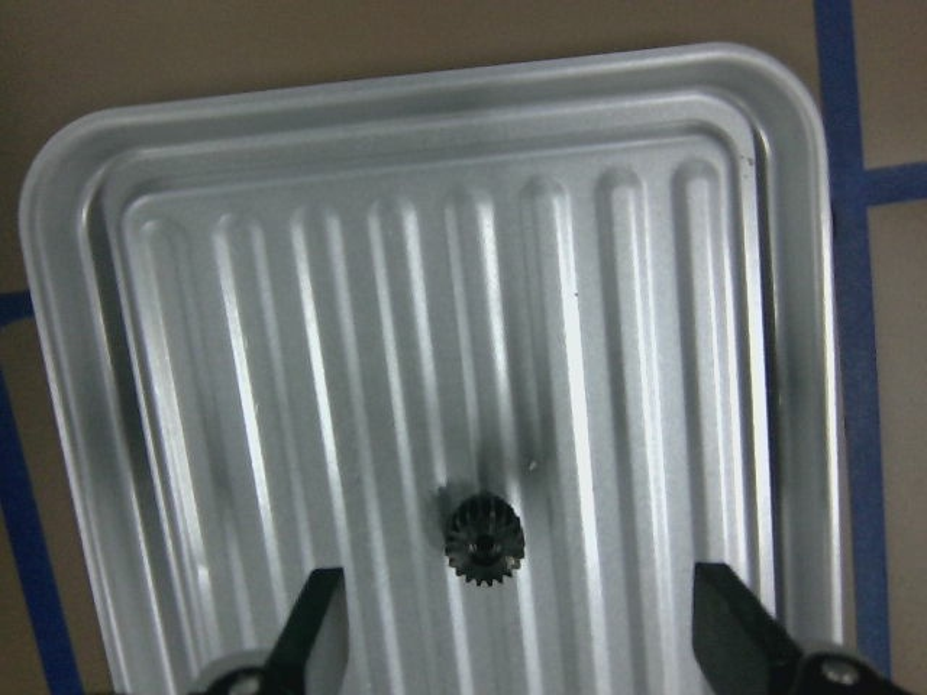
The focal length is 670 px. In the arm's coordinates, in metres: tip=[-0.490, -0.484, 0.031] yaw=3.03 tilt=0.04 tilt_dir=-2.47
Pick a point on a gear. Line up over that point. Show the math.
Gear: at (484, 536)
Where the gripper would land: (509, 559)
Offset right in the image ≈ -0.007 m
Offset up in the image ≈ 0.006 m
Image right, in the arm's axes = (cos(yaw), sin(yaw)) = (cos(3.03), sin(3.03)) = (-0.994, 0.111)
Image up, in the arm's axes = (-sin(yaw), cos(yaw)) = (-0.111, -0.994)
Move = offset right * image right + offset up * image up = -0.007 * (-0.994, 0.111) + 0.006 * (-0.111, -0.994) = (0.006, -0.007) m
New position = tip + move = (-0.490, -0.484) + (0.006, -0.007) = (-0.484, -0.491) m
Distance to move = sqrt(0.006^2 + (-0.007)^2) = 0.009 m
Lined up already (within 0.02 m)? 0.009 < 0.02, so yes
